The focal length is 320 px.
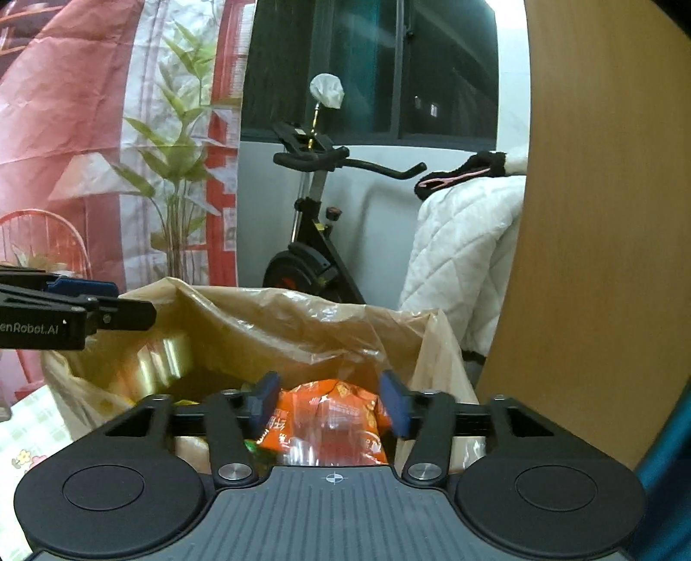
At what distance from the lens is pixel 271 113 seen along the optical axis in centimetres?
145.7

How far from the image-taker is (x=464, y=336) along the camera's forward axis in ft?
2.058

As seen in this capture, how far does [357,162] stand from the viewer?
116.6 centimetres

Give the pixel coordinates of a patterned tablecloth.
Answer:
(26, 436)

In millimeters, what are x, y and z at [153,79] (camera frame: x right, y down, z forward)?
(-513, -637, 664)

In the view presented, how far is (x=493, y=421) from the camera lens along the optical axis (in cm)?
7.2

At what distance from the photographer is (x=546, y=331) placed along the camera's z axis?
355 millimetres

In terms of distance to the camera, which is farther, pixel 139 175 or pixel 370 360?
pixel 139 175

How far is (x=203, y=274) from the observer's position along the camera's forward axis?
1005mm

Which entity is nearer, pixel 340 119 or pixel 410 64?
pixel 410 64

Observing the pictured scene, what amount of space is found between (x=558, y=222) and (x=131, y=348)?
0.497 meters

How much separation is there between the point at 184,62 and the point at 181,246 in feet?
1.948

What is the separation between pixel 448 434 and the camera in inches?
2.69

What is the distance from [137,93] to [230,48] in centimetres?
34.1

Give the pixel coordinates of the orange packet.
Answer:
[328,423]

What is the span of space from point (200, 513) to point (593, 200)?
1.429 feet

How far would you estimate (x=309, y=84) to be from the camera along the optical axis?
149.4 cm

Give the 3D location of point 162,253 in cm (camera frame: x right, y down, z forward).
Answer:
(-51.9, -13.8, 88.8)

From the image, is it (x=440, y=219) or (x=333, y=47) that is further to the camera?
(x=333, y=47)
